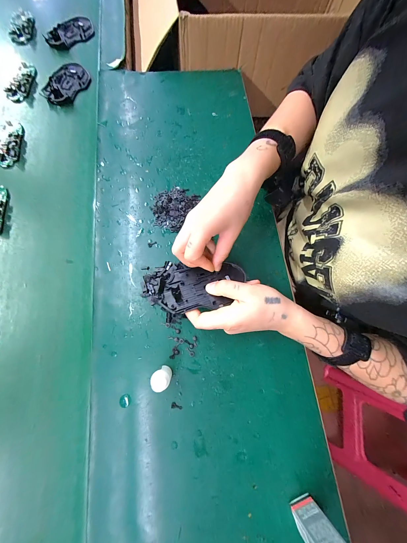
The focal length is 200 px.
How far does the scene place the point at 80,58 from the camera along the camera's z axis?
1.429ft

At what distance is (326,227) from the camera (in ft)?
0.797

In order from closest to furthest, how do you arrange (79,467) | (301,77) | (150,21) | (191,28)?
(79,467)
(301,77)
(191,28)
(150,21)

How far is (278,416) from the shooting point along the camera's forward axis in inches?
10.51

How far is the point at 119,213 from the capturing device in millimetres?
336

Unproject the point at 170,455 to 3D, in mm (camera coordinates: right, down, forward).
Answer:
(-41, 223, 248)

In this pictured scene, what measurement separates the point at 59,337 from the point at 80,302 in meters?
0.053

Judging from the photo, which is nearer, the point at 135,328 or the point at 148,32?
the point at 135,328

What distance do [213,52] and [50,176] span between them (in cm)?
43.6

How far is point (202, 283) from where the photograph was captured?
279mm

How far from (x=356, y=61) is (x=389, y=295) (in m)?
0.224

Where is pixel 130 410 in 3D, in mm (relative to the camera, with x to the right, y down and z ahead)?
(-93, 178, 260)

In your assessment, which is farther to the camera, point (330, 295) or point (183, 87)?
point (183, 87)

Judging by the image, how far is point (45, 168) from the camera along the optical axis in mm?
367

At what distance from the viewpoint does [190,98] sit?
0.415 metres

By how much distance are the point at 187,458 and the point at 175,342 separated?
13.4cm

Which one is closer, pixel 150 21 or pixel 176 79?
pixel 176 79

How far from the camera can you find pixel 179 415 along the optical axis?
26.2 cm

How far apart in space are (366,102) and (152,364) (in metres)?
0.366

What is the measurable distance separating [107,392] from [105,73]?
0.585 meters

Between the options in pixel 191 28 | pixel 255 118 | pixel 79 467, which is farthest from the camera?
pixel 255 118

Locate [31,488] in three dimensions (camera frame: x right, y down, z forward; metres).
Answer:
(-0.205, 0.259, 0.243)

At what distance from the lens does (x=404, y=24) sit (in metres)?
0.159
